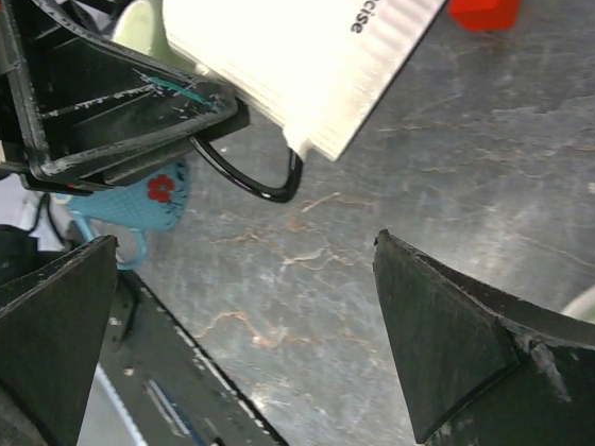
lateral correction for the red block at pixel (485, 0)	right
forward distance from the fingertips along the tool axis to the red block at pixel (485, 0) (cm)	14
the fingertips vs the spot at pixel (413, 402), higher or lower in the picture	higher
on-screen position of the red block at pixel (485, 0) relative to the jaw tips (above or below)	above
